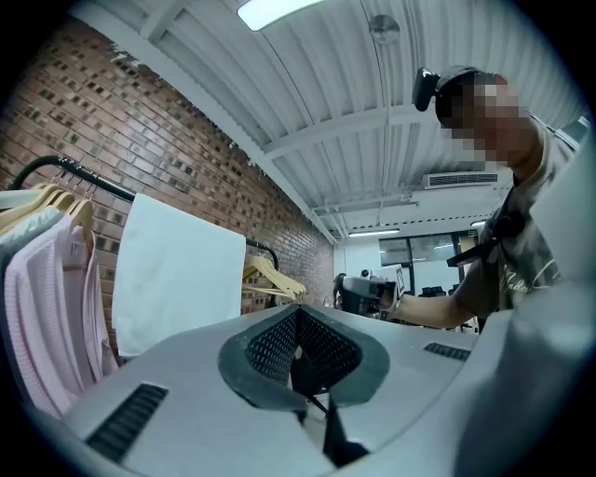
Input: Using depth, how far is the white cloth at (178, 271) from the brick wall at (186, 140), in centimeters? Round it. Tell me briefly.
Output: The white cloth at (178, 271) and the brick wall at (186, 140) are 88 centimeters apart.
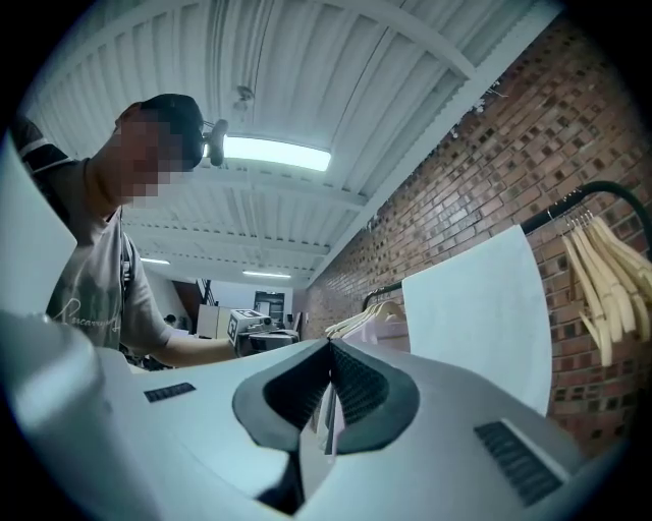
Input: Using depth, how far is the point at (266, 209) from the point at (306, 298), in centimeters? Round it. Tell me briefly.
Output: The point at (266, 209) and the point at (306, 298) are 309 centimeters apart.
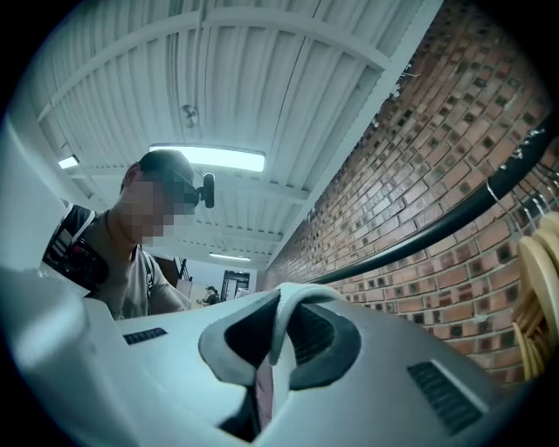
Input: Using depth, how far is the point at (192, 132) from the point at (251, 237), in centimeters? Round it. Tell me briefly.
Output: The point at (192, 132) and the point at (251, 237) are 235 centimeters apart.
